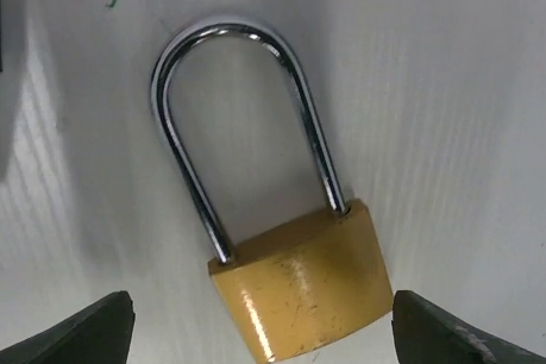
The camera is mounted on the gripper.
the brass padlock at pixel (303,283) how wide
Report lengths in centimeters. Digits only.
4.6
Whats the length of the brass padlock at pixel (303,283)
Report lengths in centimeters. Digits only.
11.2
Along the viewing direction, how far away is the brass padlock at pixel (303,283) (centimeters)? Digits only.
15.4
